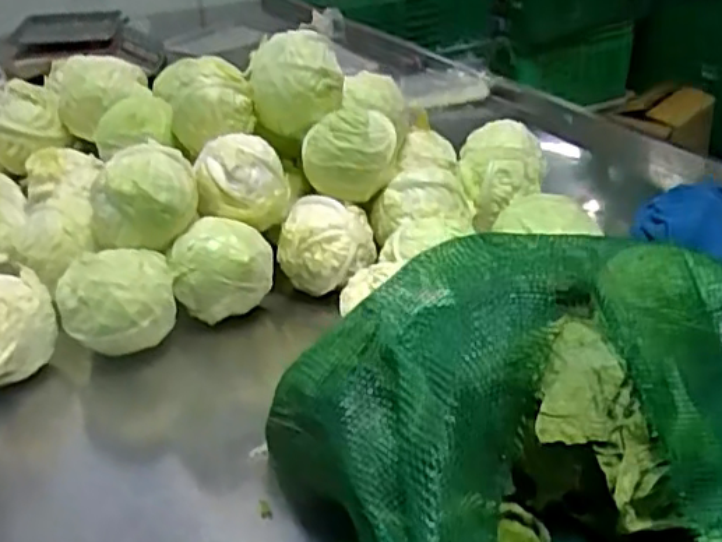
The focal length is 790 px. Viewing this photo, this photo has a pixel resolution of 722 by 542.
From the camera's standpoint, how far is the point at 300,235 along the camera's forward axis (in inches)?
40.12

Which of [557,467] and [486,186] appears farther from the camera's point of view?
[486,186]

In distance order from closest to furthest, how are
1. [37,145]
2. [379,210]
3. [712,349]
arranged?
1. [712,349]
2. [379,210]
3. [37,145]

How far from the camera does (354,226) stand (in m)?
1.050

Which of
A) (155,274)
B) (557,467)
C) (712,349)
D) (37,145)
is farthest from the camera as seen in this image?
(37,145)

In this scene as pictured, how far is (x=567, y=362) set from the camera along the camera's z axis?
2.019 feet

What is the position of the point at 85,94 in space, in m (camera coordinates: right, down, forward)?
(-0.514, -0.330, 1.477)

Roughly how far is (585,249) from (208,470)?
45.1 cm

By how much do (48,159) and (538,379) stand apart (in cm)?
107.8

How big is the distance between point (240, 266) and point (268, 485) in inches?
12.60

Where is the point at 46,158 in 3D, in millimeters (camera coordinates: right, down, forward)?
(-555, -199, 1396)

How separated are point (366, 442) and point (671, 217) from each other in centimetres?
74.5

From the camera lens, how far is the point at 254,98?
1.266 metres

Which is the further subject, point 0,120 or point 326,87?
point 0,120

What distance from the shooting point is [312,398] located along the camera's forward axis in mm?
604

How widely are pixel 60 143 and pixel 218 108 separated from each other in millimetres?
468

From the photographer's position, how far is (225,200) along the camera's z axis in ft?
3.478

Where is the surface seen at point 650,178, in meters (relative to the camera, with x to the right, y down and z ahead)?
(0.614, -0.197, 1.681)

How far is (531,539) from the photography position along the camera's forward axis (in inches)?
23.99

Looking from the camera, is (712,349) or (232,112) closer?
(712,349)

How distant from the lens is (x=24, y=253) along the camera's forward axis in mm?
1051

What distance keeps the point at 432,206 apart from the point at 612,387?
48.0 cm

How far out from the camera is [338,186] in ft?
3.593
